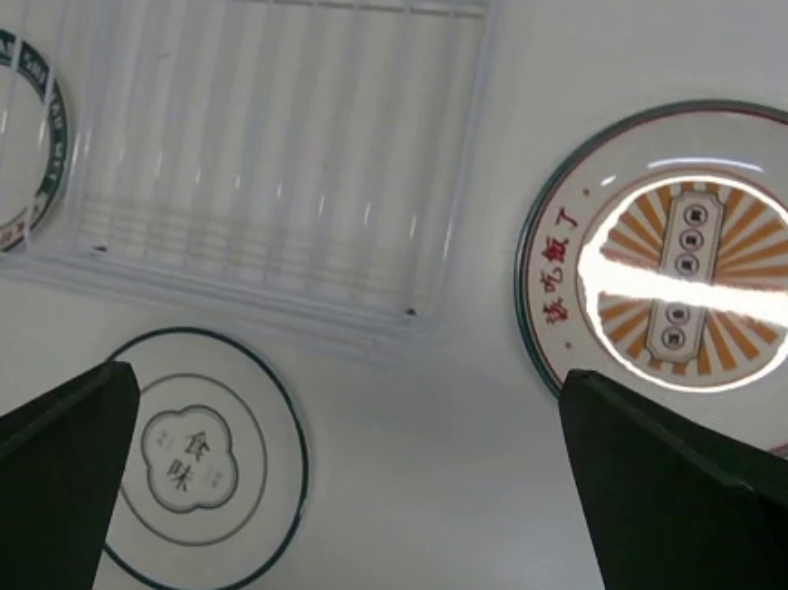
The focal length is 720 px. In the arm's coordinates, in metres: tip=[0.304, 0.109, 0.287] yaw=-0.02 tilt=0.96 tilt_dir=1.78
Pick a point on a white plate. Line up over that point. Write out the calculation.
White plate: pixel (211, 500)
Going straight down, the gripper lands at: (500, 344)
Gap right in the image: about -0.196 m
Gap up in the image: about -0.107 m
Image right, in the arm's axes = (cos(yaw), sin(yaw)) = (cos(-0.02), sin(-0.02)) = (1.000, -0.020)
Image up, in the arm's axes = (-sin(yaw), cos(yaw)) = (0.020, 1.000)
Move = gap right * image right + gap up * image up = -0.196 * (1.000, -0.020) + (-0.107) * (0.020, 1.000) = (-0.198, -0.103) m
New position = tip + move = (0.304, 0.109) + (-0.198, -0.103) = (0.106, 0.006) m
Length of the move = sqrt((-0.198)^2 + (-0.103)^2) = 0.223 m
Already lined up (within 0.02 m)? 0.223 >= 0.02, so no
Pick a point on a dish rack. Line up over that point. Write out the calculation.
Dish rack: pixel (253, 9)
Going straight down, the gripper lands at: (500, 344)
Gap right in the image: about -0.162 m
Gap up in the image: about 0.227 m
Image right, in the arm's axes = (cos(yaw), sin(yaw)) = (cos(-0.02), sin(-0.02)) = (1.000, -0.020)
Image up, in the arm's axes = (-sin(yaw), cos(yaw)) = (0.020, 1.000)
Move = gap right * image right + gap up * image up = -0.162 * (1.000, -0.020) + 0.227 * (0.020, 1.000) = (-0.157, 0.230) m
New position = tip + move = (0.304, 0.109) + (-0.157, 0.230) = (0.147, 0.339) m
Length of the move = sqrt((-0.157)^2 + 0.230^2) = 0.278 m
Already lined up (within 0.02 m)? 0.278 >= 0.02, so no
